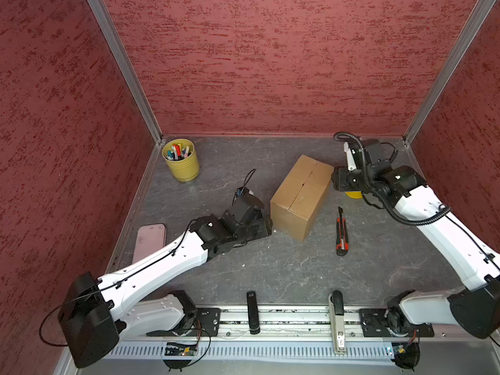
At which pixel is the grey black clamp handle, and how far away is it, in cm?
(336, 298), 74.9 cm
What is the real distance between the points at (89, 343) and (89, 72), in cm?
74.8
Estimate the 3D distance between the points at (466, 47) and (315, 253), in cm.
87.8
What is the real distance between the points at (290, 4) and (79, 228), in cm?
92.3
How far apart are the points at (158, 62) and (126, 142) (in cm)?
33.2
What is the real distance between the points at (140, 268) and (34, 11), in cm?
65.5
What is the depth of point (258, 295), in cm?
80.4
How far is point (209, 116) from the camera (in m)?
1.171
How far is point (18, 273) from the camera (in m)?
0.583
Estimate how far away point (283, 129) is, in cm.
123.7
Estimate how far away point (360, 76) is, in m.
1.012
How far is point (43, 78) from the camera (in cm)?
64.3
